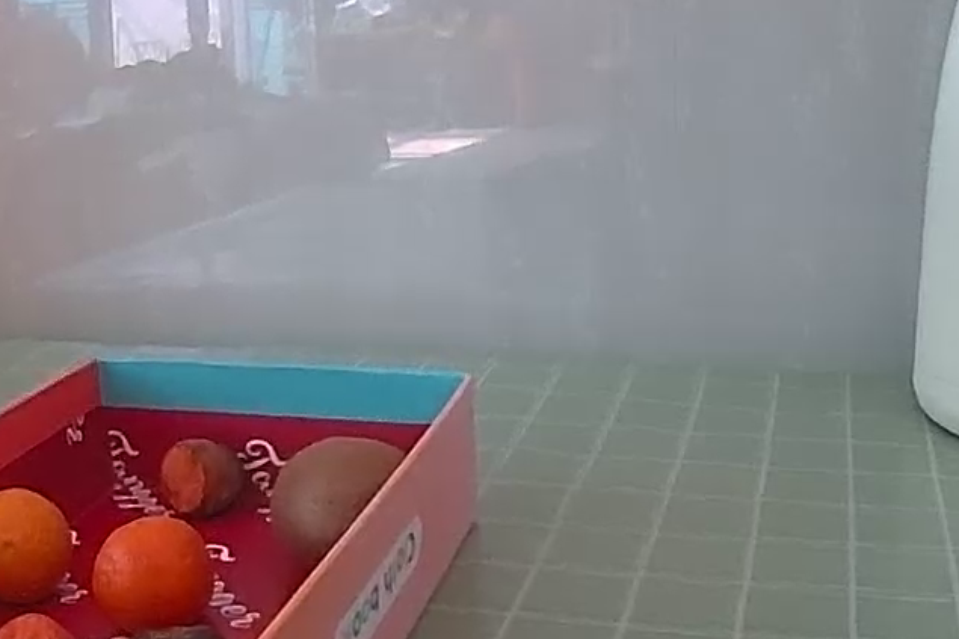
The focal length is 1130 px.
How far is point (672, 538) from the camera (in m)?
0.409
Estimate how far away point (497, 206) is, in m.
0.620
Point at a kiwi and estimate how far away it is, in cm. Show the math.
Location: (320, 494)
Opposite edges: (282, 539), (361, 439)
Span in the image = √((361 - 282)² + (539 - 439)²) = 127 px
True span ≈ 4.3 cm
Distance from the camera = focal length × true span / span in the image = 1130 × 4.3 / 127 = 38.3 cm
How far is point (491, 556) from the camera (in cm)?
40.2
